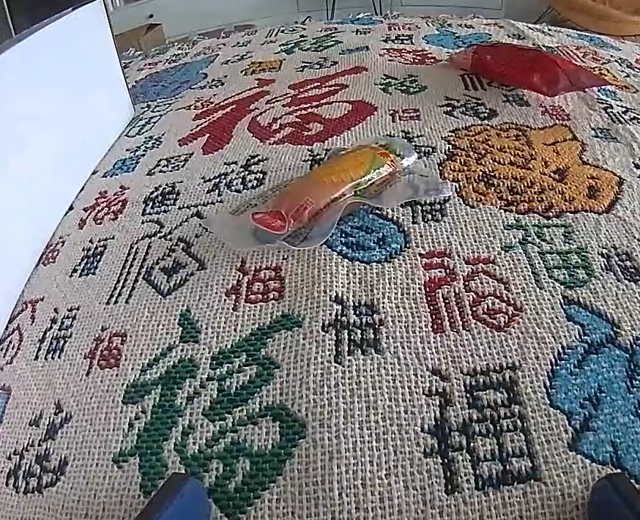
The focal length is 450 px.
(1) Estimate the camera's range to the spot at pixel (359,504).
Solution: ~4.1 in
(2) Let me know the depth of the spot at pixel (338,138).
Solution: ~9.5 in
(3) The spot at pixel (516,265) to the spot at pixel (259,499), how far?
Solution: ~4.8 in
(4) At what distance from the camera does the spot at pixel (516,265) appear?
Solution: ~6.3 in
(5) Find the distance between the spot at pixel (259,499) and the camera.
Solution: ~4.3 in
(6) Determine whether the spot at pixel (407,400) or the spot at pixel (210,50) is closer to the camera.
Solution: the spot at pixel (407,400)
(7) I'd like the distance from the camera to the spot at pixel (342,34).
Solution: ~16.4 in
